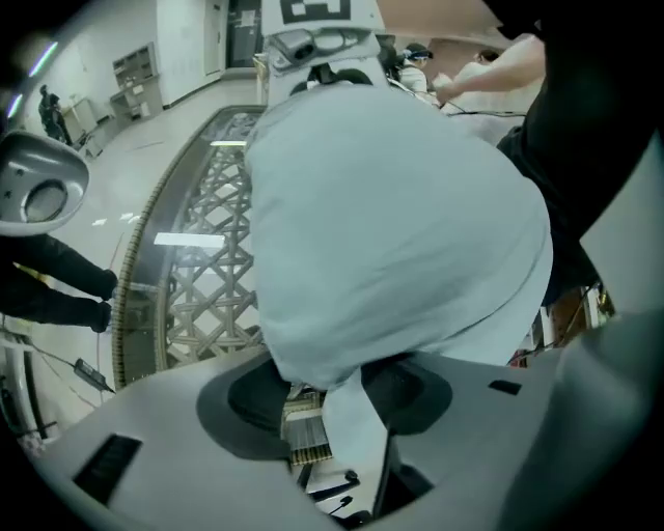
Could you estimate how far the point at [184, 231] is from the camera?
15.6 cm
